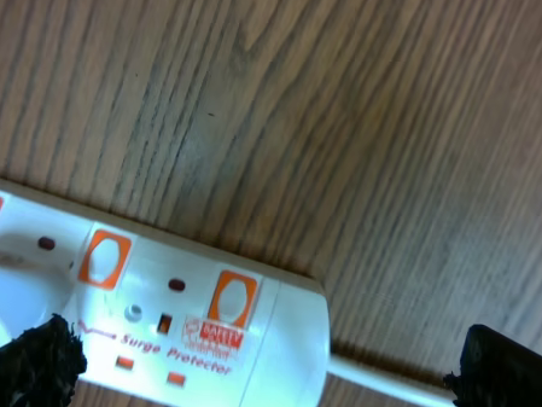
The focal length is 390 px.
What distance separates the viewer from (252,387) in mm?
162

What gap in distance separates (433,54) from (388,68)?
0.068 feet

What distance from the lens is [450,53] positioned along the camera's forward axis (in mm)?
169

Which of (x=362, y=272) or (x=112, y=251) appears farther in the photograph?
(x=362, y=272)

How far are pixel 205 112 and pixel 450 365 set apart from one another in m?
0.167

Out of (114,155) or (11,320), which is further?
(114,155)

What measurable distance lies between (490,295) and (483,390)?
115mm

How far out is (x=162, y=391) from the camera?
16.4cm

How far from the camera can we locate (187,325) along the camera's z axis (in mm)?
158

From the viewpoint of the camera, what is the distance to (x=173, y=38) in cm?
16.8

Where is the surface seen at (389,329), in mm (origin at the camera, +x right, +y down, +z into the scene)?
(57, 60, 187)

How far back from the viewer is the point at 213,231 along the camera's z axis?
7.07 inches

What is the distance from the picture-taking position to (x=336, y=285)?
0.603 ft

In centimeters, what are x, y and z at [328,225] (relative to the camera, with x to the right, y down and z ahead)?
(2.7, 1.0, 18.0)

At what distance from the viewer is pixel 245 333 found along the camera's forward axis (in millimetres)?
159

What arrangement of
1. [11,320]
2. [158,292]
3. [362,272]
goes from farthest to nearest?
[362,272] > [158,292] > [11,320]

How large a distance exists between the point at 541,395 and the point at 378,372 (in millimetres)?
119

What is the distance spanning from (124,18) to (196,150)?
63 millimetres

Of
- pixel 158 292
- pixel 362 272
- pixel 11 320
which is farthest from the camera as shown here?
pixel 362 272

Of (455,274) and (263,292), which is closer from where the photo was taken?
(263,292)

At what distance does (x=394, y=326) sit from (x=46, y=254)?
0.507 feet

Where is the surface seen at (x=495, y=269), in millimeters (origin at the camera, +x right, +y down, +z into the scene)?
(106, 31, 183)

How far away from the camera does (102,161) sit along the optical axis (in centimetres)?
17.5
